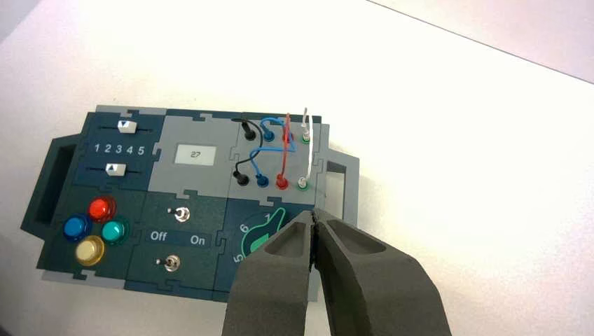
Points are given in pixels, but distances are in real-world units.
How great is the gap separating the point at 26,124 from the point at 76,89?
9.5cm

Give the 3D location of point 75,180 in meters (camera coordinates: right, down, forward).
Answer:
(-0.269, 0.018, 0.360)

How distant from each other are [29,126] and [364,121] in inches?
21.29

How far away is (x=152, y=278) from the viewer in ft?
1.047

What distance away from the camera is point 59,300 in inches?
15.43

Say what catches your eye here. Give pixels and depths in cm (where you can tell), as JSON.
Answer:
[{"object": "small display", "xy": [195, 155], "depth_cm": 35.9}, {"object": "knob", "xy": [261, 233]}]

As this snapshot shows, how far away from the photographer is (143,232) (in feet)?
1.100

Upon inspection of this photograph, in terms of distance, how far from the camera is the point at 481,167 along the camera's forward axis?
401mm

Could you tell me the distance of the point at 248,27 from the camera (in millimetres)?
507

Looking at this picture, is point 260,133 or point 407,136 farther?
point 407,136

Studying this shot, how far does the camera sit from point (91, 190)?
35.5 cm

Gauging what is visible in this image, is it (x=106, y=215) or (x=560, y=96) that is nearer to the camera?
(x=106, y=215)

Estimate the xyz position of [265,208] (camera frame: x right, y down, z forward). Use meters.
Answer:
(-0.034, 0.047, 0.333)

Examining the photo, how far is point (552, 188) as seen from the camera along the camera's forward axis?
15.10 inches

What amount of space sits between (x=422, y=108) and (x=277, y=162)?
9.37 inches

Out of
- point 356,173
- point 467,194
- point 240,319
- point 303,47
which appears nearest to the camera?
point 240,319

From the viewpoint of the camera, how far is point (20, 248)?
419 mm

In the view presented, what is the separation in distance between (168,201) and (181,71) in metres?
0.251
